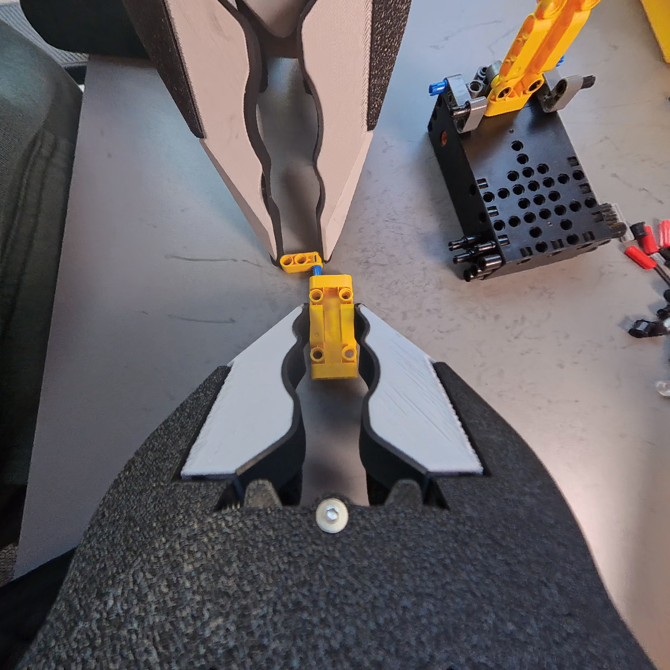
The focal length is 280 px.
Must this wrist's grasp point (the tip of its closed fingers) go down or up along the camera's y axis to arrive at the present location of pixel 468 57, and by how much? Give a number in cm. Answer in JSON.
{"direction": "up", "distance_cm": 17.1}

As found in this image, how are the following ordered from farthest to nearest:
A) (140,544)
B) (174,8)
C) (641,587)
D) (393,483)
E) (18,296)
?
(18,296) → (641,587) → (174,8) → (393,483) → (140,544)

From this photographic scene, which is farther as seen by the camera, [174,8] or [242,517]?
[174,8]

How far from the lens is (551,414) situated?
0.148 meters

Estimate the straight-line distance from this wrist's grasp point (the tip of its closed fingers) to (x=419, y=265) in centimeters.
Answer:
5.7

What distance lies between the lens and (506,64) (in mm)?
130

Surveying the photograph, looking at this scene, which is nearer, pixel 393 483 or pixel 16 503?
pixel 393 483

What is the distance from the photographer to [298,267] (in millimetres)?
158

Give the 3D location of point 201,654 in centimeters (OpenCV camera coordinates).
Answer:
(-1.8, 4.3, 3.8)

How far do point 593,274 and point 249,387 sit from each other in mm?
195

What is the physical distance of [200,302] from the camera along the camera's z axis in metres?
0.162

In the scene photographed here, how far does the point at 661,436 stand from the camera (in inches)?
5.69

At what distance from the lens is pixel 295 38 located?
13.1 cm

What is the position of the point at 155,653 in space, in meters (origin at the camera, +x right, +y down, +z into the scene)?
(-0.024, 0.042, 0.038)

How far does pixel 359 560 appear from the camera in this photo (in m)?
0.046

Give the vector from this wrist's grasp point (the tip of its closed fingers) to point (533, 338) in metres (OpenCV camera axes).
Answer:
(0.109, 0.016, 0.002)

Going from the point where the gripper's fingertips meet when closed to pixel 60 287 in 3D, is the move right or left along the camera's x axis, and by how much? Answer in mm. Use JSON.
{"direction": "left", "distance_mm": 161}

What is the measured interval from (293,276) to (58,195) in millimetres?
160

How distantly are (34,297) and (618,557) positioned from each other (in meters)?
0.335

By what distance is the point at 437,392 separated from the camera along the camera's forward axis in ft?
0.275

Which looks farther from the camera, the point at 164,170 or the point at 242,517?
the point at 164,170

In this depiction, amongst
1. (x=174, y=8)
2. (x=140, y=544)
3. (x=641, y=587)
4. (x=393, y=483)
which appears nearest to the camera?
(x=140, y=544)

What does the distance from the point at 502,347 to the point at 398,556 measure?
0.455 feet

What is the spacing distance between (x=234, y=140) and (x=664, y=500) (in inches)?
10.34

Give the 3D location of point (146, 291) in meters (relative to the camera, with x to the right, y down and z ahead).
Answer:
(-0.110, -0.025, 0.164)

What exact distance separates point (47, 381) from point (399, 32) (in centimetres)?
23.1

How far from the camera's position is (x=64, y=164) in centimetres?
18.2
